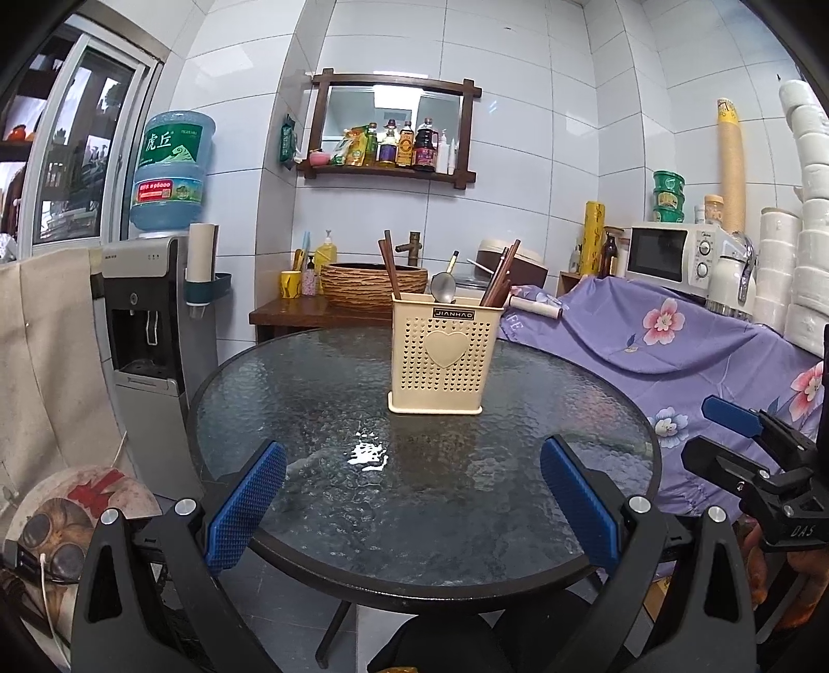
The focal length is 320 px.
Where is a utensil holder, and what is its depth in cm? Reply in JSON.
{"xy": [440, 352], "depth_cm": 41.0}
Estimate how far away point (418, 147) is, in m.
1.130
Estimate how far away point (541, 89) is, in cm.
113.4
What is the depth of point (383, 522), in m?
0.247
